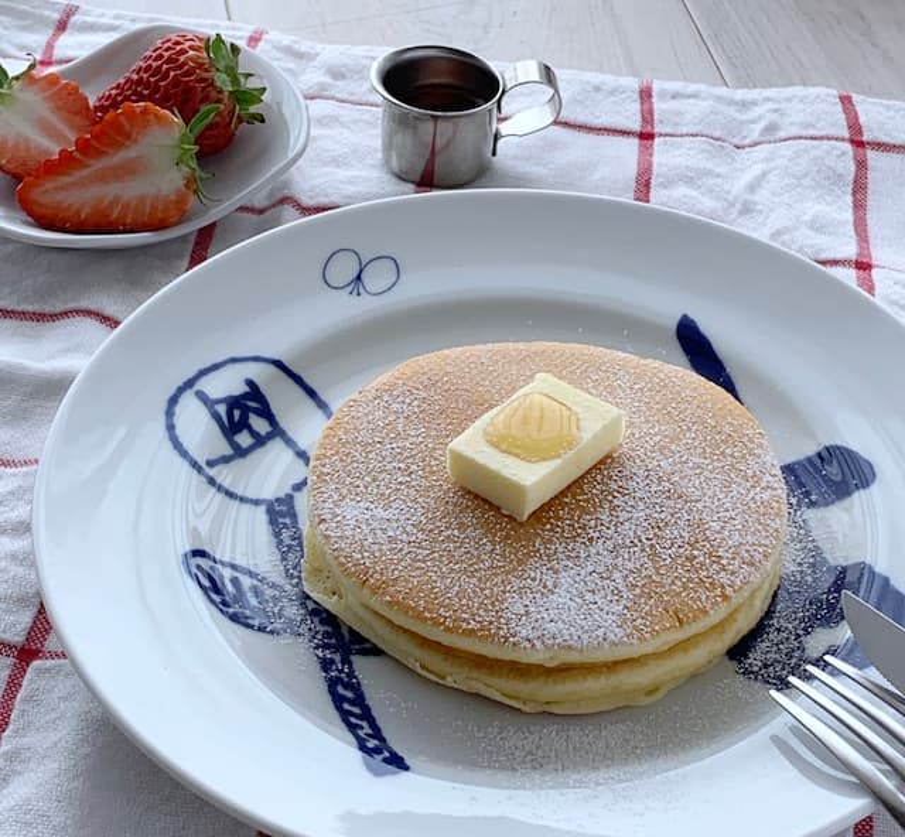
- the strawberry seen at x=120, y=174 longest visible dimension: 68 millimeters
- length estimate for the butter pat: 43 millimeters
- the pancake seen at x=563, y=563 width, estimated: 114 millimeters
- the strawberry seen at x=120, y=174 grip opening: 36 millimeters
